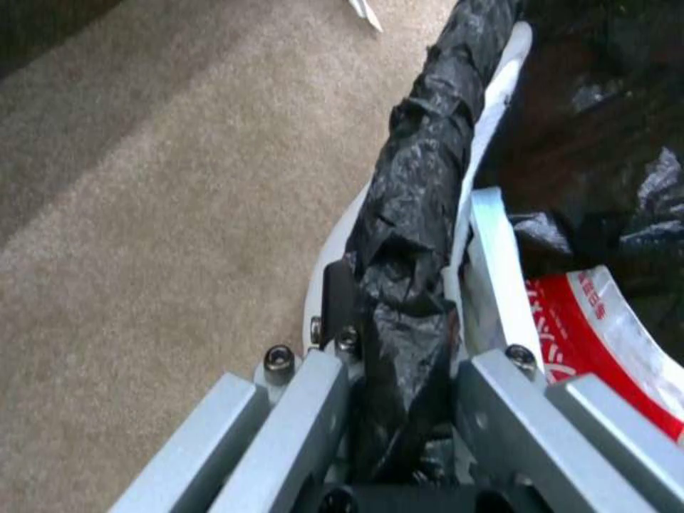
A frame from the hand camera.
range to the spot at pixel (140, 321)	34.7 centimeters
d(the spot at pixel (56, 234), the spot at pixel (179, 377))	16.8 centimeters
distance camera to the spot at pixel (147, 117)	41.0 centimeters
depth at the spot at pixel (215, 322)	36.6 centimeters
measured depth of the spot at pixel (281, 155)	44.3 centimeters
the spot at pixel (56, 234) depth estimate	34.9 centimeters
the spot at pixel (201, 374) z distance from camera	34.8 centimeters
